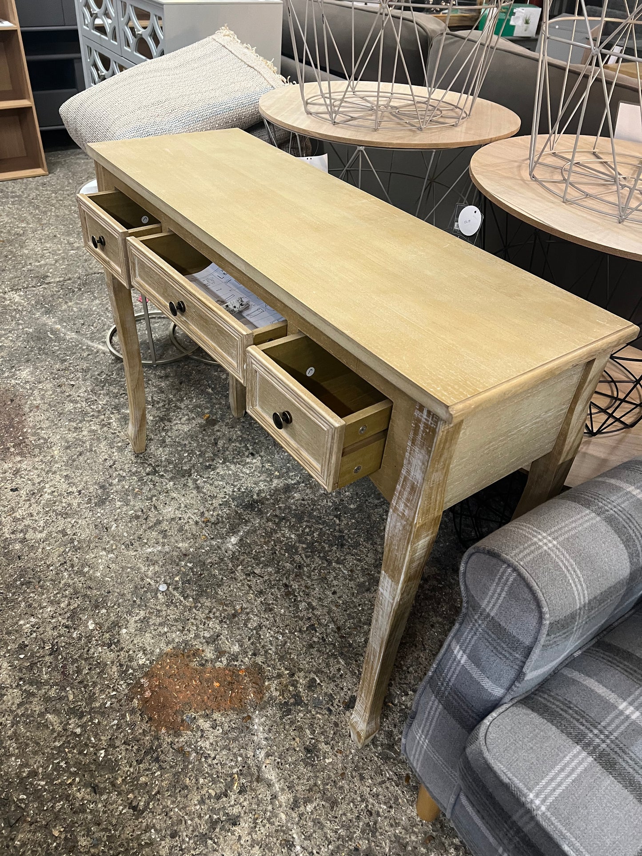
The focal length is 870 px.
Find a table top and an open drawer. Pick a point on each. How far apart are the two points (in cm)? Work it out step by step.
Table top: pixel (387, 137), depth ≈ 191.8 cm
Open drawer: pixel (317, 410), depth ≈ 139.4 cm
Difference in the image plane ≈ 62.8 cm
Depth difference = 191.8 - 139.4 = 52.4 cm
Straight-line distance = √(difference in the image plane² + depth difference²) = √(62.8² + 52.4²) = 81.8 cm
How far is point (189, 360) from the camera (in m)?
2.75
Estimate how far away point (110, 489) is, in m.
2.25
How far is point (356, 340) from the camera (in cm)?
138.9
